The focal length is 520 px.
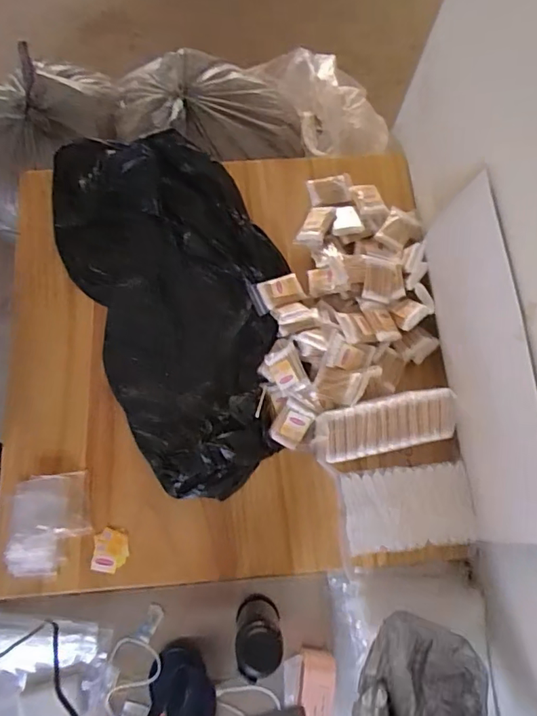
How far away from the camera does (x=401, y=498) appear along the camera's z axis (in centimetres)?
78.1

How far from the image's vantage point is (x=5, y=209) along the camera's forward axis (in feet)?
4.258

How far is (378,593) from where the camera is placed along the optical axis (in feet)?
2.698

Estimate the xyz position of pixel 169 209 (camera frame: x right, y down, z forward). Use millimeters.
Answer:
(-188, -284, 986)

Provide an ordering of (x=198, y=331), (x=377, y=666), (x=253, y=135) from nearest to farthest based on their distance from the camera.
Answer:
1. (x=377, y=666)
2. (x=198, y=331)
3. (x=253, y=135)

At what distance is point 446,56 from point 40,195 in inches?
32.89

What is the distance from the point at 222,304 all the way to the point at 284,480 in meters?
0.334

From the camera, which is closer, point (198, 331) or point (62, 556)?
point (62, 556)

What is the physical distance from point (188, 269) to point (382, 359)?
39.6cm

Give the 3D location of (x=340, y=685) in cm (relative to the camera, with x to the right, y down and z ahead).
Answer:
(11.5, 51.9, 82.0)

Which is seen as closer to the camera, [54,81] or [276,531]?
[276,531]

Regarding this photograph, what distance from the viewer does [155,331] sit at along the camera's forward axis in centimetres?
94.7

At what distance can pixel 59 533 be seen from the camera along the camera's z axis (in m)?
0.816

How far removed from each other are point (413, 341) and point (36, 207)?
764 mm

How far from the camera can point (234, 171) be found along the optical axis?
107.8 cm

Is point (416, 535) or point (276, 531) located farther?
point (276, 531)

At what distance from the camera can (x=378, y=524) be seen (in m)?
0.765

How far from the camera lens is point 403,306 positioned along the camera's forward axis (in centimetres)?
89.9

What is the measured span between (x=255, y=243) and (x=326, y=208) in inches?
5.98

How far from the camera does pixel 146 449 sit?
85.1 centimetres

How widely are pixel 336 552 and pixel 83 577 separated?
1.317 ft

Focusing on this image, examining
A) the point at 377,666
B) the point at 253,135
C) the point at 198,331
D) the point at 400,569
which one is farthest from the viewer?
the point at 253,135

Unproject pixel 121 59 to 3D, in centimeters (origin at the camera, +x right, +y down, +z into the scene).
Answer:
(-54.9, -111.7, 193.3)
